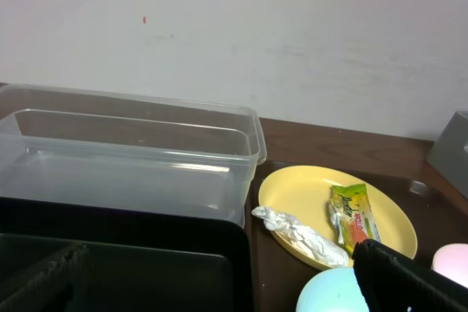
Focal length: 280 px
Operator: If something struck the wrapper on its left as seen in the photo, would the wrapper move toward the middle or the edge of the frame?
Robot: the edge
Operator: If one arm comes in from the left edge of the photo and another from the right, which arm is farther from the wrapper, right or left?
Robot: left
